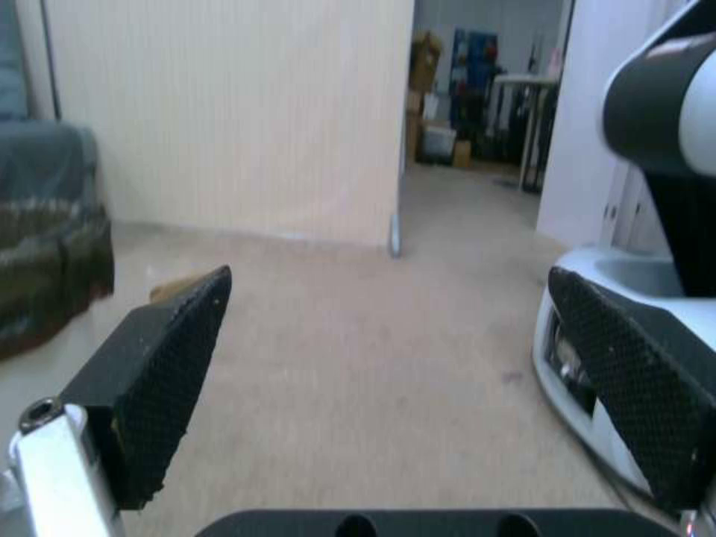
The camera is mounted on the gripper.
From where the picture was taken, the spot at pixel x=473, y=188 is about 321 cm away.
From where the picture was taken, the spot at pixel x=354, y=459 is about 58 cm away.
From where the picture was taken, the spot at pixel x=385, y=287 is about 119 cm away.
